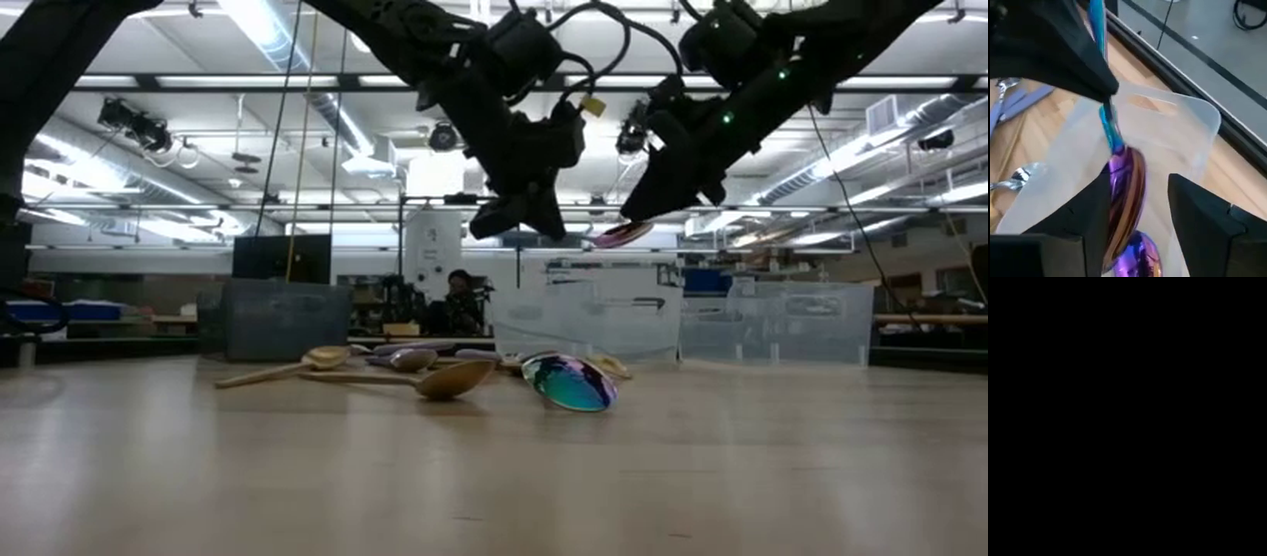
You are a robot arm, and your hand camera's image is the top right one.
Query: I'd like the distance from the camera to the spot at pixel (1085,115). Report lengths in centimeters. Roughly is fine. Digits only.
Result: 35
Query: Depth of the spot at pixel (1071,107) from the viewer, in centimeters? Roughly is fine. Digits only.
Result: 35
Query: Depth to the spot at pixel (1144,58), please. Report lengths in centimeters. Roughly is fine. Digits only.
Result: 40
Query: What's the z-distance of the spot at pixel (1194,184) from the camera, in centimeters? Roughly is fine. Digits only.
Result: 9
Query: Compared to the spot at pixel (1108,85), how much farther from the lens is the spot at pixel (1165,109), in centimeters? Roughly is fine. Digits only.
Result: 19
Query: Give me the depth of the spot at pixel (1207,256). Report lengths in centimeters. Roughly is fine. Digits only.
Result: 7
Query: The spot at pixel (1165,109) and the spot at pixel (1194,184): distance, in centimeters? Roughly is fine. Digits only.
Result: 27
